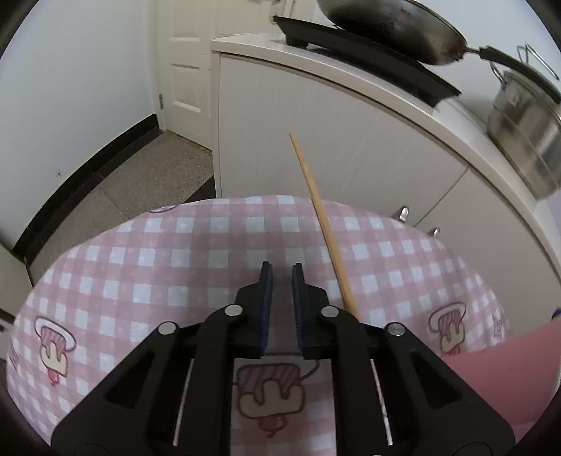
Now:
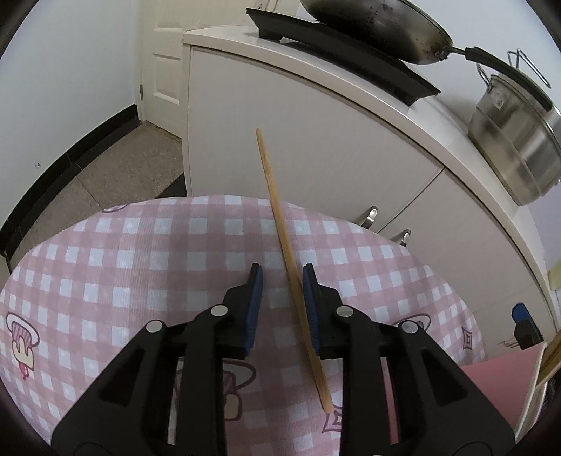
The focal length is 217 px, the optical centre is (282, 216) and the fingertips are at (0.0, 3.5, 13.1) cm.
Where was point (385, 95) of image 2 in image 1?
[410, 96]
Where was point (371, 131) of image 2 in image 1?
[398, 131]
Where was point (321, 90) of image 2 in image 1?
[350, 93]
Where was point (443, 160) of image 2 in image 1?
[467, 157]
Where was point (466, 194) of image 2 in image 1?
[490, 191]
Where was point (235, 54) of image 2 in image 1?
[265, 60]
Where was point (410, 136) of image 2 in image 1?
[435, 135]
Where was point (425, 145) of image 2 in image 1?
[450, 143]
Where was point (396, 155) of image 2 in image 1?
[424, 154]
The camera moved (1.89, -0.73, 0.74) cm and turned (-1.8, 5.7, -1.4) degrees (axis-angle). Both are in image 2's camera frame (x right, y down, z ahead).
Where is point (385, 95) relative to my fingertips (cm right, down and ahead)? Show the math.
Match in image 1: (410, 96)
Lens distortion: too large to triangulate
Depth by eye ≈ 20.9 cm
Right of the camera ≈ 12.4 cm
Down from the camera ≈ -14.5 cm
From the fingertips = (right, down, depth) − fingertips = (12.4, -14.5, 20.9) − (0.0, 3.5, 13.1) = (12.4, -18.0, 7.8) cm
Between the fingers? no
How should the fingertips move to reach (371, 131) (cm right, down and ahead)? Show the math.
Match in image 1: (398, 131)
Lens distortion: too large to triangulate
Depth by eye ≈ 21.7 cm
Right of the camera ≈ 10.0 cm
Down from the camera ≈ -9.6 cm
From the fingertips = (right, down, depth) − fingertips = (10.0, -9.6, 21.7) − (0.0, 3.5, 13.1) = (10.0, -13.1, 8.6) cm
Between the fingers? no
